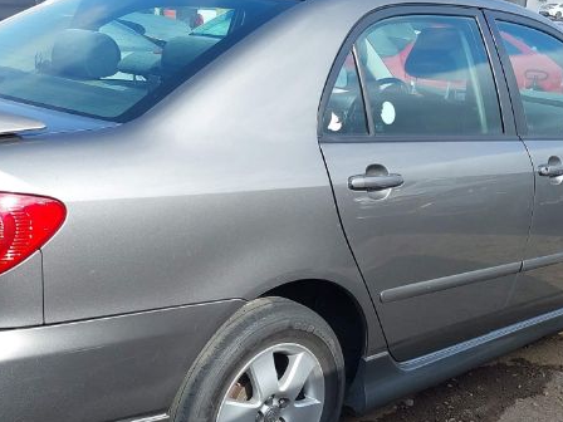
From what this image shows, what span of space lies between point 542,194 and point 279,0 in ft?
4.33

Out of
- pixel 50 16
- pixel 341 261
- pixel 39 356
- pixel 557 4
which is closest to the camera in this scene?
pixel 39 356

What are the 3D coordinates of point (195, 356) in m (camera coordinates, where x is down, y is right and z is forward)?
(0.40, -0.24, 2.23)

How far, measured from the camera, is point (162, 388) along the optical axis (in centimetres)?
217

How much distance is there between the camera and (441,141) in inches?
115

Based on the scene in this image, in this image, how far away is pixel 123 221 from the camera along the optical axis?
6.63ft

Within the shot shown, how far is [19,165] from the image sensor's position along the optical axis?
75.3 inches

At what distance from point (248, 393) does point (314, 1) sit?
4.11 ft

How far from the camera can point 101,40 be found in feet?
9.02

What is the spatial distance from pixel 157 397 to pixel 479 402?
1.85 metres

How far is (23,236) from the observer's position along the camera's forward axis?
1.88 metres

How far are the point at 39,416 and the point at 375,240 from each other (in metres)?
1.18

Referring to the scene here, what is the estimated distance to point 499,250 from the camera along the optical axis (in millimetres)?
3151

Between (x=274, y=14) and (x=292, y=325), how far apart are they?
0.97 metres

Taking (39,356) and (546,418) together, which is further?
(546,418)

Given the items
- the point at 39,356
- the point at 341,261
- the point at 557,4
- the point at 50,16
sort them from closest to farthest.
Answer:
the point at 39,356 → the point at 341,261 → the point at 50,16 → the point at 557,4

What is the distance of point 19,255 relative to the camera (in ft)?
6.16

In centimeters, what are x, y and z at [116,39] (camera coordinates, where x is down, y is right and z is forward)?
(-57, -55, 275)

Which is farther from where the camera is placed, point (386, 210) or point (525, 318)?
point (525, 318)

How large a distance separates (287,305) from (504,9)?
67.1 inches

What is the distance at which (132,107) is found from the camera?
7.45 feet

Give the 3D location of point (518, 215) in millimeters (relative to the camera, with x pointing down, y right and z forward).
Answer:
(20, 899, 3178)

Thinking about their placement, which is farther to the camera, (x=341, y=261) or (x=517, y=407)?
(x=517, y=407)
